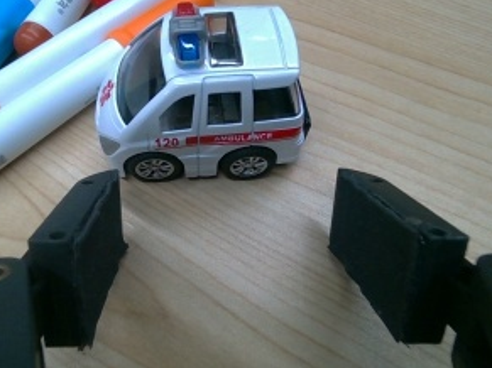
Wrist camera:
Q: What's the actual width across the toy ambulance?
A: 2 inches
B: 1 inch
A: A
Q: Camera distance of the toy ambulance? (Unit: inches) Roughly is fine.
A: 4 inches
